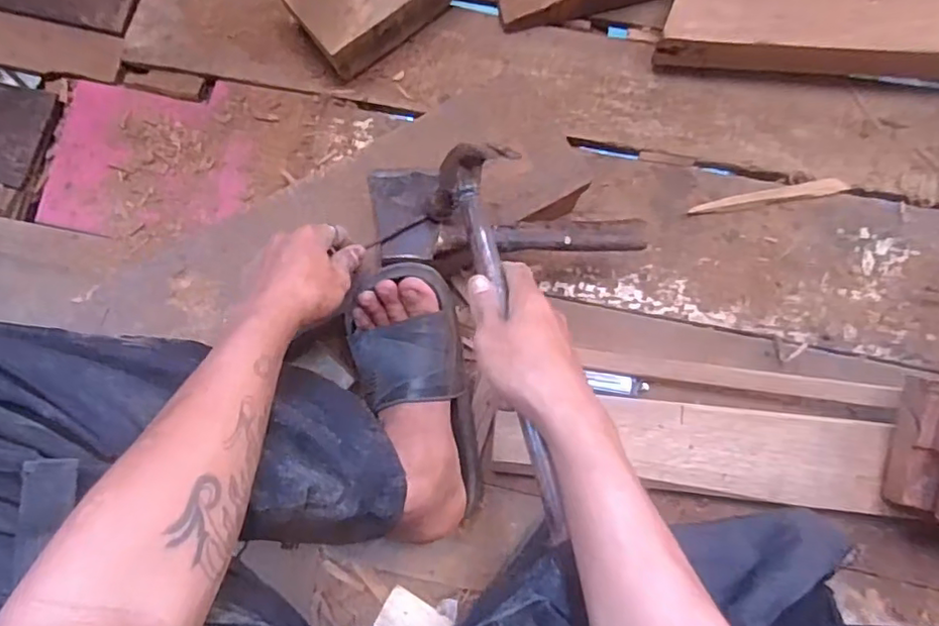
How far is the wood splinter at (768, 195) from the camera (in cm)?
67.2
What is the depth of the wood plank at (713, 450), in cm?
59.6
